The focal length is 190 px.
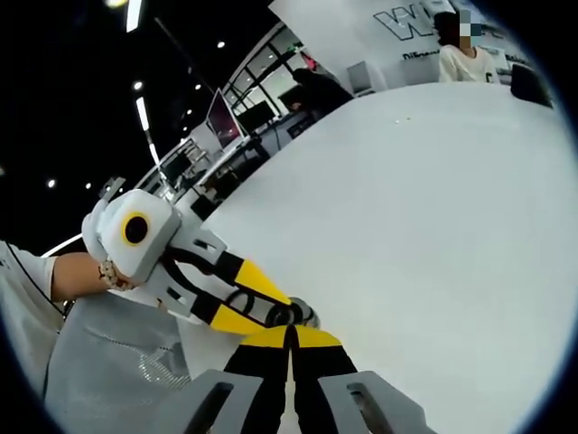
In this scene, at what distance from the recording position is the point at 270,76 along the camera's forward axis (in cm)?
263.1

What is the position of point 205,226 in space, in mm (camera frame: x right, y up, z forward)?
(-245, 10, 508)

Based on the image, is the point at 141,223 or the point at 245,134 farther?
the point at 245,134

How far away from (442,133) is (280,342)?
1.090 feet

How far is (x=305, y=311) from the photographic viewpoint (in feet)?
0.424

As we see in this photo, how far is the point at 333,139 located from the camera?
1.360ft

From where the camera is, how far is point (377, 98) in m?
0.554

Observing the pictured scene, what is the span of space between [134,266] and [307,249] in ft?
0.549

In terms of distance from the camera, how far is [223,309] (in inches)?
5.14

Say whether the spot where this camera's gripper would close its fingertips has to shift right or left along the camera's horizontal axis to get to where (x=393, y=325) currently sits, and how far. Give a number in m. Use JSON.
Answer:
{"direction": "right", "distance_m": 0.062}

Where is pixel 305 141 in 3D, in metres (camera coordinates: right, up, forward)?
(0.045, 0.277, 0.551)

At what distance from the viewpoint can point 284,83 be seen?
2.659 metres

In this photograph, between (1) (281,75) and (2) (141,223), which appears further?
(1) (281,75)

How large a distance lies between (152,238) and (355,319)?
0.534 feet

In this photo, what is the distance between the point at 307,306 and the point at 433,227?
0.399 ft

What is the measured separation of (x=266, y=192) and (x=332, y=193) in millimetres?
189

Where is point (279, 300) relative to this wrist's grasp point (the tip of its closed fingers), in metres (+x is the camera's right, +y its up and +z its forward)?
(-0.013, 0.008, 0.014)

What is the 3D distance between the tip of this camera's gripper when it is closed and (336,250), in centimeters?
7.8

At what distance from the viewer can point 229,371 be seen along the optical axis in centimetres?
5.6

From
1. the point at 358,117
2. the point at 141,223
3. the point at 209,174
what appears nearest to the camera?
the point at 141,223

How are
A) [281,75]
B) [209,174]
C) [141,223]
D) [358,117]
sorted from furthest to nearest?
1. [281,75]
2. [209,174]
3. [358,117]
4. [141,223]

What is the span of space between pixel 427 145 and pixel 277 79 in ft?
11.736

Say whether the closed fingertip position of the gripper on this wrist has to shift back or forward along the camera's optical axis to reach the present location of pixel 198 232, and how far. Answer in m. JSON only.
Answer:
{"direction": "forward", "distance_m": 0.034}

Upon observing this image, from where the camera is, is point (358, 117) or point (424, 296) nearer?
point (424, 296)

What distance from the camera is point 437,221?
0.127m

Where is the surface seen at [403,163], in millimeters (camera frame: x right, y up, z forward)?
(144, 86, 206)

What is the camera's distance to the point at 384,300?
0.117 meters
